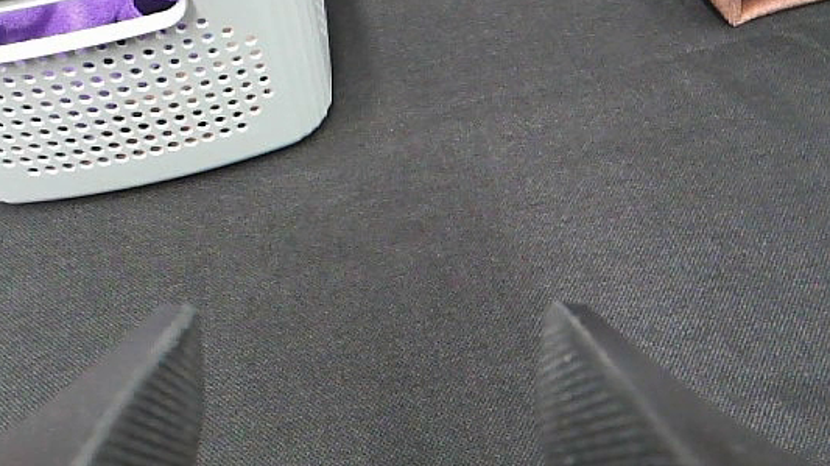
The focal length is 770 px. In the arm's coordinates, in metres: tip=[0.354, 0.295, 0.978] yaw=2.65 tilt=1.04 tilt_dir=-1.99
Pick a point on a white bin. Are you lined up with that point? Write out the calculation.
White bin: pixel (212, 81)
Spot straight below the gripper: below the image
Error right in the image ≈ -0.104 m
Error up in the image ≈ 0.246 m
Image right, in the arm's axes = (cos(yaw), sin(yaw)) = (cos(2.65), sin(2.65)) = (-0.882, 0.472)
Image up, in the arm's axes = (-sin(yaw), cos(yaw)) = (-0.472, -0.882)
Move = error right × image right + error up × image up = -0.104 × (-0.882, 0.472) + 0.246 × (-0.472, -0.882) = (-0.024, -0.266) m
Target = tip + move = (0.354, 0.295) + (-0.024, -0.266) = (0.330, 0.029) m
Length of the move = √((-0.024)² + (-0.266)²) = 0.267 m
Lined up (within 0.02 m)? 0.267 ≥ 0.02, so no
